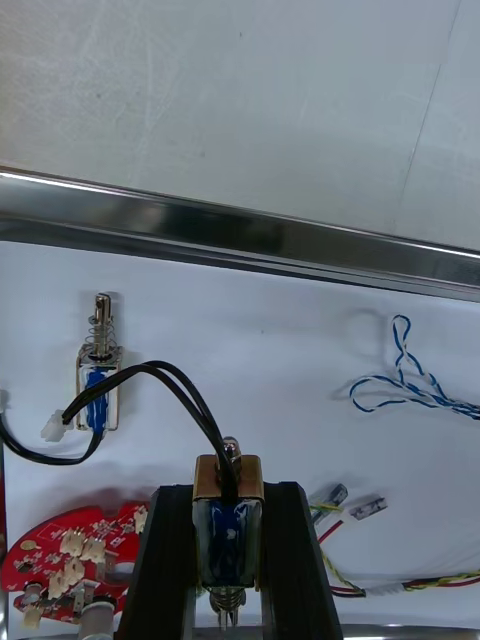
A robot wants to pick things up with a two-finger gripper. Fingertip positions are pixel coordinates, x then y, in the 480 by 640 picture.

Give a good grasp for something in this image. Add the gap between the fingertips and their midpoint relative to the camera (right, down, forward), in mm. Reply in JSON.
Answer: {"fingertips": [[90, 305], [152, 439]], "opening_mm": 52, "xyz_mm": [-34, 22, 126]}

